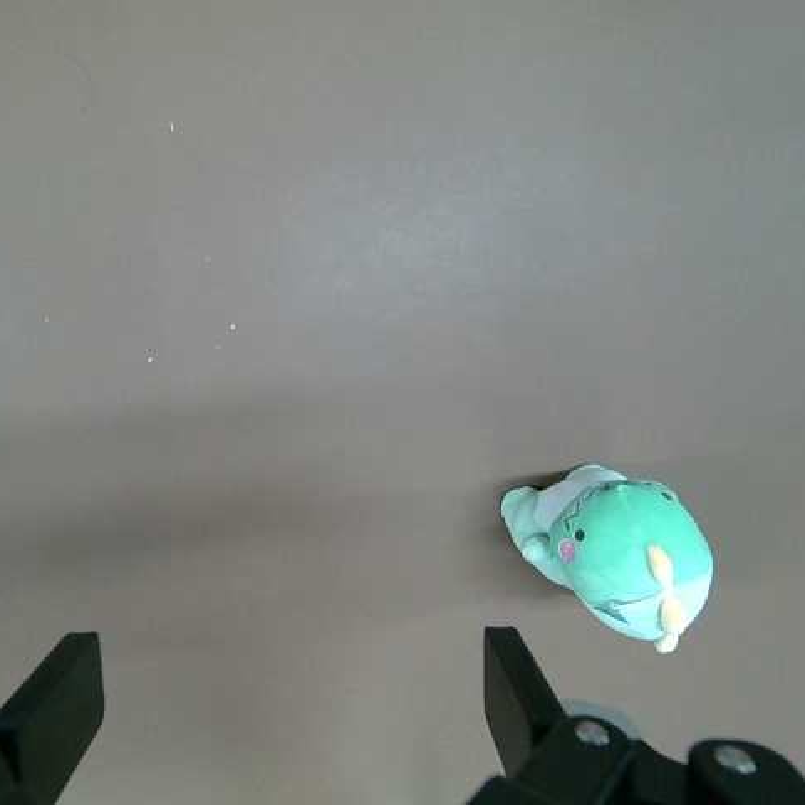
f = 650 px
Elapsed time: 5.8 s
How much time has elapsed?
5.8 s
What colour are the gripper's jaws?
The gripper's jaws are black.
How far off are the gripper fingertips from the dinosaur located at <616, 555>?
34.0 cm.
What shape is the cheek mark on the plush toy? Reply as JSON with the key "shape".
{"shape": "round"}
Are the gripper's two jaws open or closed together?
Open
